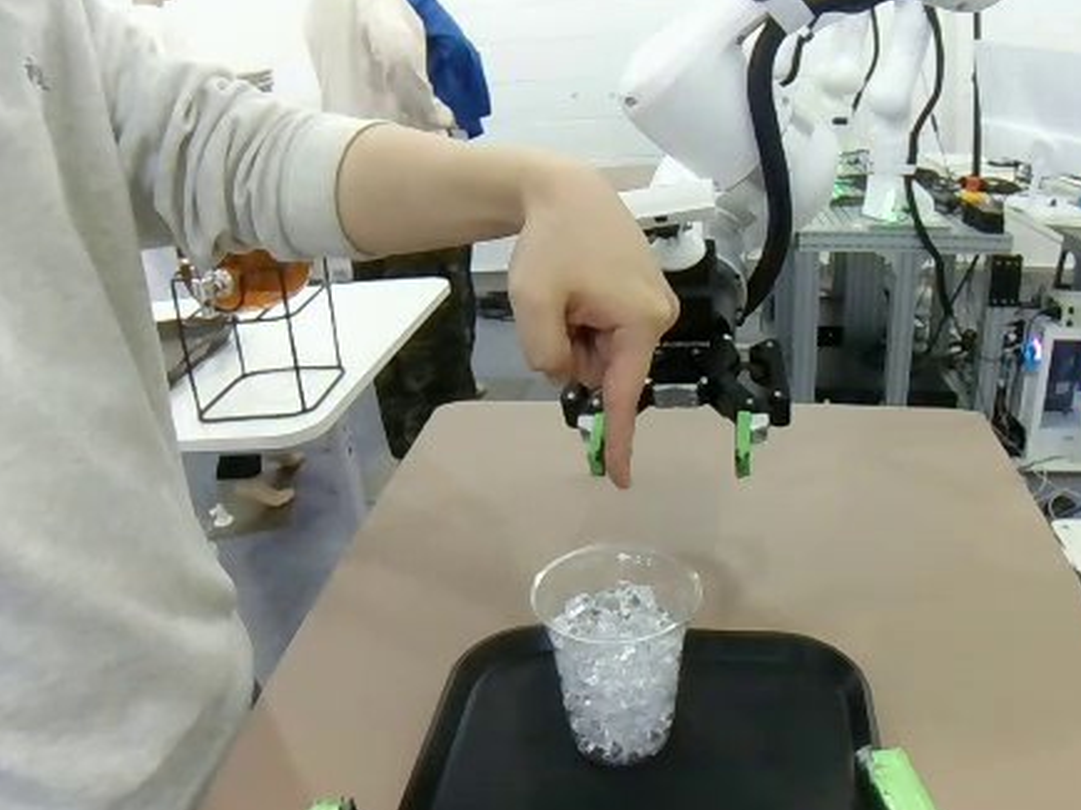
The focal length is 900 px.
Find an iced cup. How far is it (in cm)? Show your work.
Position in the image: (613, 604)
Edge pixels: (616, 547), (616, 763)
Size in the image = 763 - 547 = 216 px
Actual size ≈ 12.6 cm
Depth = focal length × actual size / size in the image = 900 × 12.6 / 216 = 52.5 cm
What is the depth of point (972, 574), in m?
0.672
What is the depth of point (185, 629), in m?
0.519
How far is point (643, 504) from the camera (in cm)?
76.7
